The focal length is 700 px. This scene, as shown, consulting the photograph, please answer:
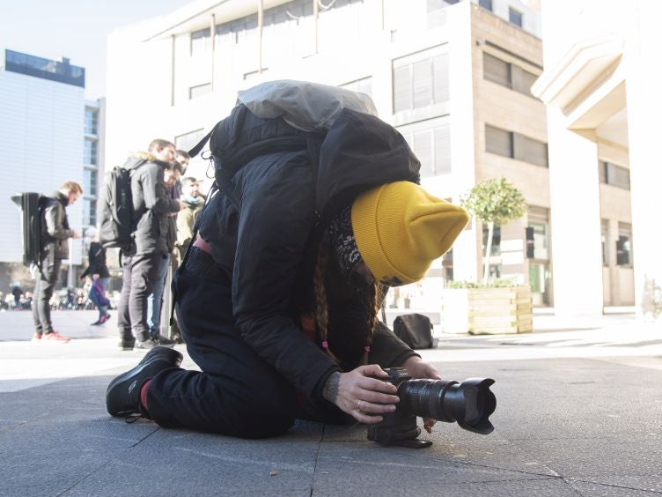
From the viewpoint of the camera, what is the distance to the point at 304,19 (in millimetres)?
37952

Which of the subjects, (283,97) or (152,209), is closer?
(283,97)

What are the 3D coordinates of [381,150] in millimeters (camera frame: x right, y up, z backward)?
(156, 301, -2130)

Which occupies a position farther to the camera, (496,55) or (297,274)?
(496,55)

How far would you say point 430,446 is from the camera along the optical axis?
2.16 m

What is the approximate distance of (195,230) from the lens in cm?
267

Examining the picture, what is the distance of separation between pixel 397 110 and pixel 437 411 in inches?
1159

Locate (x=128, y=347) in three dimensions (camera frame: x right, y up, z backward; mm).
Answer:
(-1930, -943, -6690)

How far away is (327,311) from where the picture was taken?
2.30 metres

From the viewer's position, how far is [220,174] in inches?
95.7

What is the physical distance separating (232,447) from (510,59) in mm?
30599

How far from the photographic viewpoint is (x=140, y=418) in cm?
271

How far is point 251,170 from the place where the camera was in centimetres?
224

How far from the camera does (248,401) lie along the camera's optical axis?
225 cm

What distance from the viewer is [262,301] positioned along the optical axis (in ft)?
6.92

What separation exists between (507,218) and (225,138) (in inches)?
504

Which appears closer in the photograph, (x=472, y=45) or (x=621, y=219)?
(x=472, y=45)

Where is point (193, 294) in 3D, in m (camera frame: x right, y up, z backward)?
(-0.49, -0.17, -2.51)

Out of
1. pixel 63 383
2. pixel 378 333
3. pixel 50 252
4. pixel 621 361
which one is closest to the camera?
pixel 378 333

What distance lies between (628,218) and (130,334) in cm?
3486

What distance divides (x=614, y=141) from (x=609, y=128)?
902mm

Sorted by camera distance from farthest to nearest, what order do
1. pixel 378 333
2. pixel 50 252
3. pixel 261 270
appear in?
1. pixel 50 252
2. pixel 378 333
3. pixel 261 270

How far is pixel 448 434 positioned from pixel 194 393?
0.89 metres
